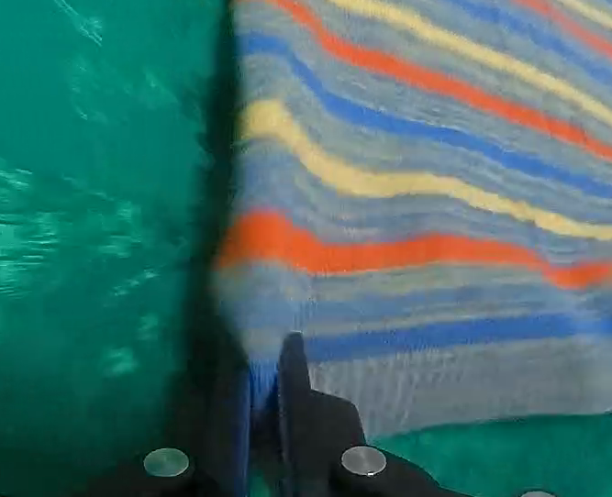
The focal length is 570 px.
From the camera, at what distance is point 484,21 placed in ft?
0.74

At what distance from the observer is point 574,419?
21.5 cm

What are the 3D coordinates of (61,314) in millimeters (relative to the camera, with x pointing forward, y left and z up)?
(132, 61, -17)

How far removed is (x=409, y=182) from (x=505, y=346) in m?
0.07

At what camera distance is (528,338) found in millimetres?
188

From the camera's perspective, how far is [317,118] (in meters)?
0.17

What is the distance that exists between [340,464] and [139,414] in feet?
0.25

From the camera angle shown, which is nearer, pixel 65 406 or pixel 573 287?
pixel 65 406

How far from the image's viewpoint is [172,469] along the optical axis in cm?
7.5

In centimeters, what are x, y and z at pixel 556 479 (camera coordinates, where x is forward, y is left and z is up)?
(20.4, -10.4, -9.6)

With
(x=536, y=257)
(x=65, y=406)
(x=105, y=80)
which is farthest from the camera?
(x=536, y=257)

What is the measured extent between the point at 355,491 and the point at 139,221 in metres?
0.10

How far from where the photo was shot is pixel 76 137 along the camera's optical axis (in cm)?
14.3

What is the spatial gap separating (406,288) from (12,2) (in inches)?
5.73

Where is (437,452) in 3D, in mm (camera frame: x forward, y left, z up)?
(178, -44, -68)

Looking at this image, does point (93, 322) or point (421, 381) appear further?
point (421, 381)

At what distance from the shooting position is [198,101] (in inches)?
6.44

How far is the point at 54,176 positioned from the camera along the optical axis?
13.8 centimetres

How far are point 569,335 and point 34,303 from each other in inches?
7.12

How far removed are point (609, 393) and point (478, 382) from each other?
0.07 metres

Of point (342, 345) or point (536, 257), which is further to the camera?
point (536, 257)

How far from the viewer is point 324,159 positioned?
0.16 m

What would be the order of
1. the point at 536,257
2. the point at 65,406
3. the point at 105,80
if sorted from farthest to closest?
1. the point at 536,257
2. the point at 105,80
3. the point at 65,406
